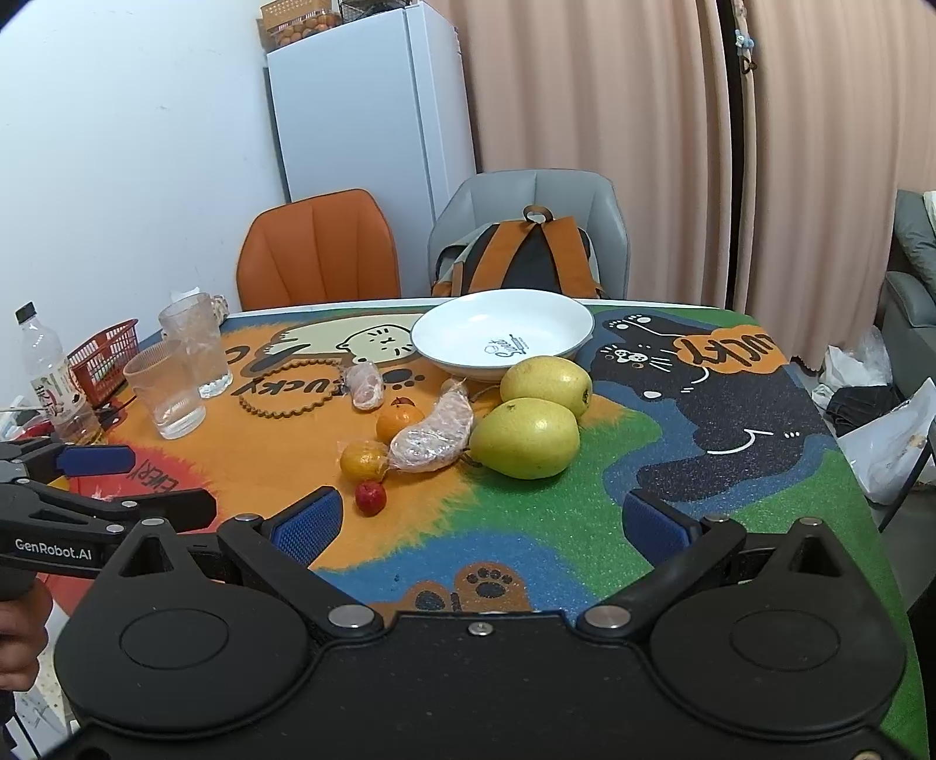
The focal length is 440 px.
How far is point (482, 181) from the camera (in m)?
1.01
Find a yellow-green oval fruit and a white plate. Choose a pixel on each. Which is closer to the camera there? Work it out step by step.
Yellow-green oval fruit: at (527, 439), depth ≈ 31.4 cm
White plate: at (475, 336), depth ≈ 55.0 cm
Comparison: 31.4 < 55.0
Closer: yellow-green oval fruit
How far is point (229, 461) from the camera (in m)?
0.39
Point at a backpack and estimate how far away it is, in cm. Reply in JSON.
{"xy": [547, 254], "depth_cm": 88.0}
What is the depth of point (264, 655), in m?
0.04
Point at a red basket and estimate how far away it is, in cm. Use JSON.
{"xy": [112, 352], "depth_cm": 58.0}
